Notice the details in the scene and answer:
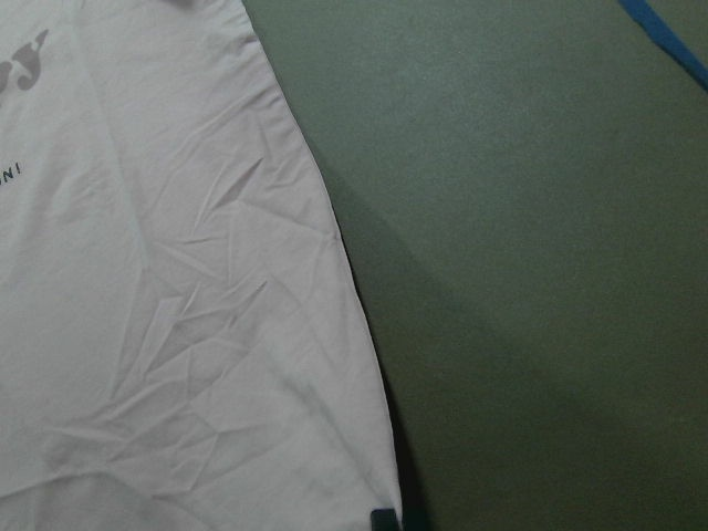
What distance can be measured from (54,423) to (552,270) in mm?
277

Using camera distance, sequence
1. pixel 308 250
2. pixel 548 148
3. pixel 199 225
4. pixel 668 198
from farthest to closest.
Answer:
pixel 199 225
pixel 308 250
pixel 548 148
pixel 668 198

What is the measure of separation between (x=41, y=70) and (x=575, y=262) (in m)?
0.39

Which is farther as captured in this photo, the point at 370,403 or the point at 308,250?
the point at 308,250

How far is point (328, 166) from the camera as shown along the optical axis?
279 mm

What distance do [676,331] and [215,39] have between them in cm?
30.6

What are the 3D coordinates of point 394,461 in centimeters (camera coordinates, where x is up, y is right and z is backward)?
(-8.6, 1.7, -22.3)

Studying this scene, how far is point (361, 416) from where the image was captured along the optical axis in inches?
9.23

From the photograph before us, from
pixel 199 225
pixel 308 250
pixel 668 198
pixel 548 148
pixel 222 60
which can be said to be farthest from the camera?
pixel 222 60

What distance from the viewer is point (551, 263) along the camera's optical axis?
0.23m

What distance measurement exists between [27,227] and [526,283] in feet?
1.02

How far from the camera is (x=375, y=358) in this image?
9.52 inches

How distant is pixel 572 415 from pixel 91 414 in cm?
24.6

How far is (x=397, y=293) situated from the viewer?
248 mm

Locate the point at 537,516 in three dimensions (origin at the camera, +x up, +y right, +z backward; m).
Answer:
(-0.101, 0.073, -0.205)

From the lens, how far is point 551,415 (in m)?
0.21

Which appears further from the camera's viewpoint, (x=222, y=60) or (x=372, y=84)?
(x=222, y=60)

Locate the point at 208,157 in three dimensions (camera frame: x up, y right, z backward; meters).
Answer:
(0.063, -0.087, -0.305)

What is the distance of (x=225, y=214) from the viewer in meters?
0.29

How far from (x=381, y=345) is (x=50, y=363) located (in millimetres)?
200

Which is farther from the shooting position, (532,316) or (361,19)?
(361,19)

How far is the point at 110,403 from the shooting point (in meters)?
0.28

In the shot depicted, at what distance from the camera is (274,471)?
24.2cm
